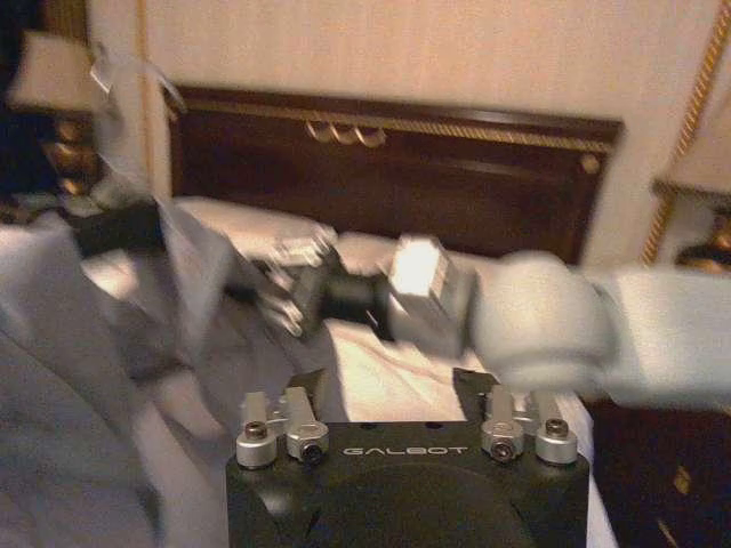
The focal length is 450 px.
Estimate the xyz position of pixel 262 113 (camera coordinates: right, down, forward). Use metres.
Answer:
(-0.460, -0.726, 1.956)

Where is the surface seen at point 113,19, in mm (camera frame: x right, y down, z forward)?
(-1285, -1315, 2254)

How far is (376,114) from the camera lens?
174.3cm

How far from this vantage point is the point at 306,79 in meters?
1.89

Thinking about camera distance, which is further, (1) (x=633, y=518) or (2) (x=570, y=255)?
(2) (x=570, y=255)

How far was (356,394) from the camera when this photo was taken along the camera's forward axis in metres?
0.82

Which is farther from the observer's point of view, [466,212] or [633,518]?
[466,212]

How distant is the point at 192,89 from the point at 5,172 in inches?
75.52

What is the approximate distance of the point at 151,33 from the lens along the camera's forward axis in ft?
7.13

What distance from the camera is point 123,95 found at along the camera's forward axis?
2.35 meters

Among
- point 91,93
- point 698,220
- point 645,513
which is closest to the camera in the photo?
point 645,513

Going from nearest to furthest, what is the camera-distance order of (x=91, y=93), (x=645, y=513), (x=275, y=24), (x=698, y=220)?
(x=645, y=513) < (x=698, y=220) < (x=275, y=24) < (x=91, y=93)

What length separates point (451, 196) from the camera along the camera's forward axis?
1710mm

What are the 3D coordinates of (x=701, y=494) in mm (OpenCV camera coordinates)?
(846, 546, 1131)

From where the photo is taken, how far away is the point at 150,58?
2218 mm

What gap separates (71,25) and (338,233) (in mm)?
1882

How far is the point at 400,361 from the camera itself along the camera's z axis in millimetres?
919

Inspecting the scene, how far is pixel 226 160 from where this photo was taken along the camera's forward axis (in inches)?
83.12

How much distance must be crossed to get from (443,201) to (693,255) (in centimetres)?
81.7

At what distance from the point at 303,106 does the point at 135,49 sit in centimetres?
107.1

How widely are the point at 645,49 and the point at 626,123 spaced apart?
220 millimetres

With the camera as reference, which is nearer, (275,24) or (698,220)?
(698,220)

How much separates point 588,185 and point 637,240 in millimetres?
261
